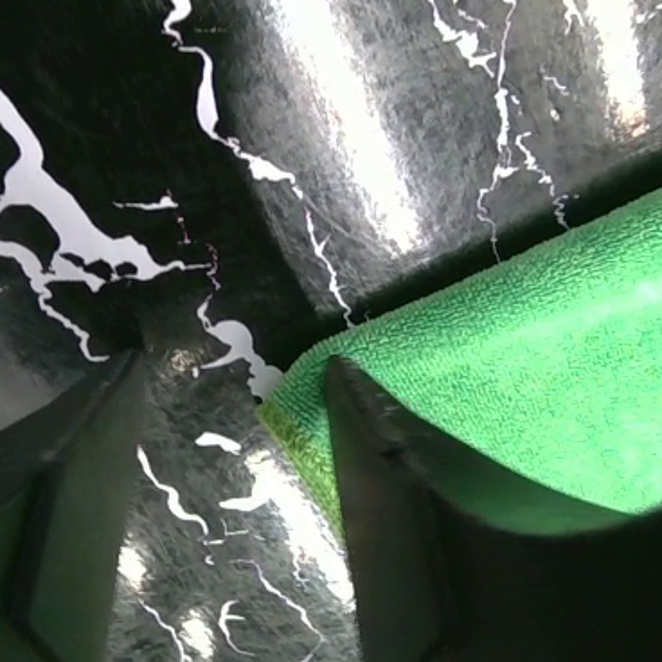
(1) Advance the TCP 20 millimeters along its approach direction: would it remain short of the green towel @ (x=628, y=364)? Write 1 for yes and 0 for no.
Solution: 0
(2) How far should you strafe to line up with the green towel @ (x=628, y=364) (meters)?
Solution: 0.09 meters right.
